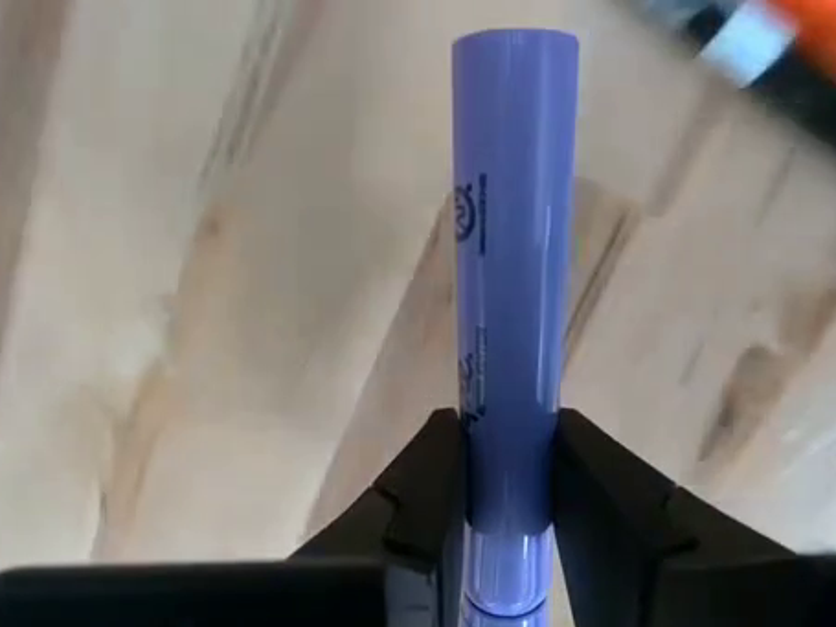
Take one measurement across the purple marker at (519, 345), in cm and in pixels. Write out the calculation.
True size ~ 1.5 cm
Endpoints: (458, 345), (562, 346)
Size in the image = sqrt((562 - 458)**2 + (346 - 345)**2) = 104 px
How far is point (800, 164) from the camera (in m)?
0.12
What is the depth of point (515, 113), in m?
0.08
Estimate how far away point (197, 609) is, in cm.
3.6
